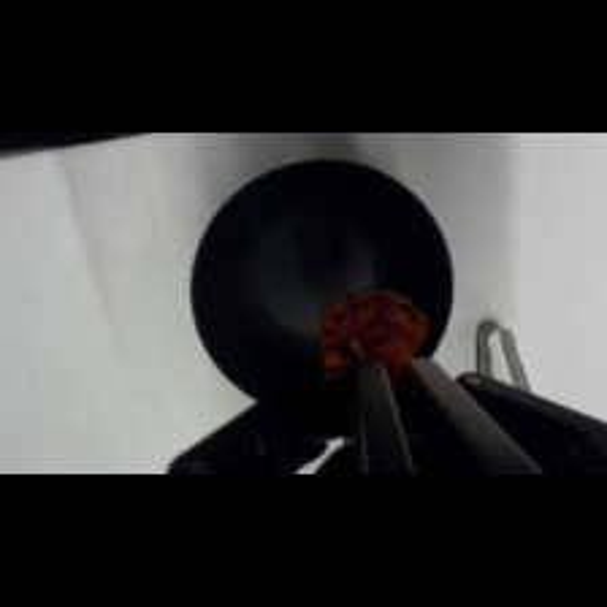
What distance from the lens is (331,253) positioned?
0.271 m

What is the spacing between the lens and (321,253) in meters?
0.271

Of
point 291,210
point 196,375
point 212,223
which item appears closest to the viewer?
point 212,223

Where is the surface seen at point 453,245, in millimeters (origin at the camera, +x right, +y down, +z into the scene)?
(127, -53, 278)

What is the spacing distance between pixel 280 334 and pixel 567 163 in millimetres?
275

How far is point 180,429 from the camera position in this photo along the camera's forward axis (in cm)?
30.2

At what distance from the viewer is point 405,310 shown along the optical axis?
13.2 centimetres

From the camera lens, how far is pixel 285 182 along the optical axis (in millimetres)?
226

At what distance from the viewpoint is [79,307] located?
0.273 meters

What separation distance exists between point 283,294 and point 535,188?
22.7 cm

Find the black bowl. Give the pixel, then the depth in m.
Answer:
(291,272), 0.273 m

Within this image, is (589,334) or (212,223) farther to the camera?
(589,334)

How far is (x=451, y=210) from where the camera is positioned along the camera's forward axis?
0.893ft

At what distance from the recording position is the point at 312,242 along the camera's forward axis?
269 millimetres

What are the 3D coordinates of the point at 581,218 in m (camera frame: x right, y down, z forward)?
(0.235, -0.077, 0.279)

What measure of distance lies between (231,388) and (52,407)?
15.9cm

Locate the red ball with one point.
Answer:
(372, 329)

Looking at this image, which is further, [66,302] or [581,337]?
[581,337]

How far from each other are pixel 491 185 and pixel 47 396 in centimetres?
42.1
